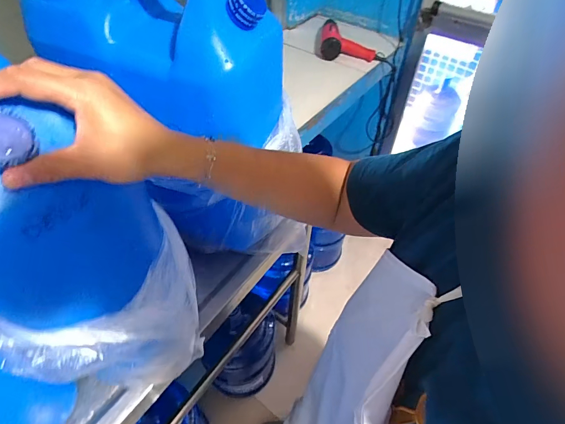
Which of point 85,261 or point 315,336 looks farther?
point 315,336

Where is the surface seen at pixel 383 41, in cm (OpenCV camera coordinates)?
(39.6, -66.9, 137.5)

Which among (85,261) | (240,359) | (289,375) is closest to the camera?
(85,261)

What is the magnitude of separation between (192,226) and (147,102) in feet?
0.690

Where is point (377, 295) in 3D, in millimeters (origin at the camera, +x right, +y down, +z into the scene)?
(80, 71, 296)

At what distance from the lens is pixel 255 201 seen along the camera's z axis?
14.54 inches

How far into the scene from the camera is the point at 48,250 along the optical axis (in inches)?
10.99

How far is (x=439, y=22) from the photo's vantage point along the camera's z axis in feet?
3.909

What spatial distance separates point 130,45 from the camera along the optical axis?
420mm

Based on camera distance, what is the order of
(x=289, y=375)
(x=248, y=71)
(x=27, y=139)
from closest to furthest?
(x=27, y=139), (x=248, y=71), (x=289, y=375)

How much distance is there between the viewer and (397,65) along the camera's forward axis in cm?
136.6

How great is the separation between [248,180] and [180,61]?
6.38 inches

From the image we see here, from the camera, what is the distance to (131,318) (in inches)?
14.27

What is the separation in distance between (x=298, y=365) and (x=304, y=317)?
0.654ft

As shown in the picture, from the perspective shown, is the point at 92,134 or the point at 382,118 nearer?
the point at 92,134

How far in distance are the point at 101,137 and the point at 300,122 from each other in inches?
45.15

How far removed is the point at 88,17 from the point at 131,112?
0.232m

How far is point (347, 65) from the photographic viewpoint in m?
1.232

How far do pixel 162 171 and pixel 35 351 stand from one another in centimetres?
20.4

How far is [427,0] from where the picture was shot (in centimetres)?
124.7

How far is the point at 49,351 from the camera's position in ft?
1.058

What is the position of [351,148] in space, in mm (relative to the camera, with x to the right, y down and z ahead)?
(353, -327, 1801)

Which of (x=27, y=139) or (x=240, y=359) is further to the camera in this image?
(x=240, y=359)
